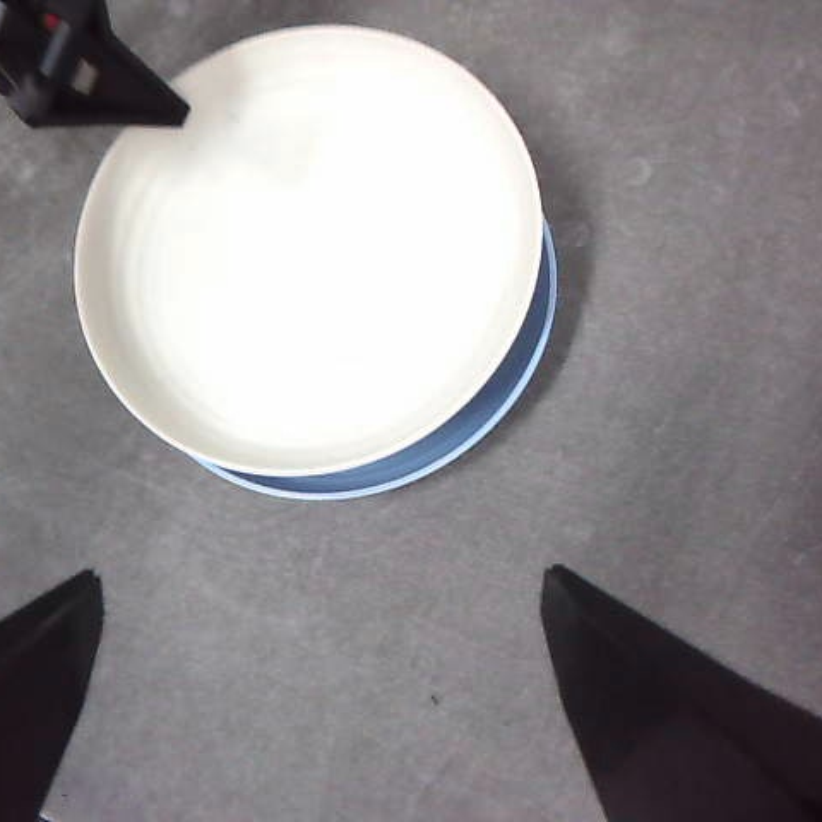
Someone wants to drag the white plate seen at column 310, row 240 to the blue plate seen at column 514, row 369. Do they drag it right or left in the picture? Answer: right
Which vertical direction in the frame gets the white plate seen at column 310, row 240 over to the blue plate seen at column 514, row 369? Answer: down
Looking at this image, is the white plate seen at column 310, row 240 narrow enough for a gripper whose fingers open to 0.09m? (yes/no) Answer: no
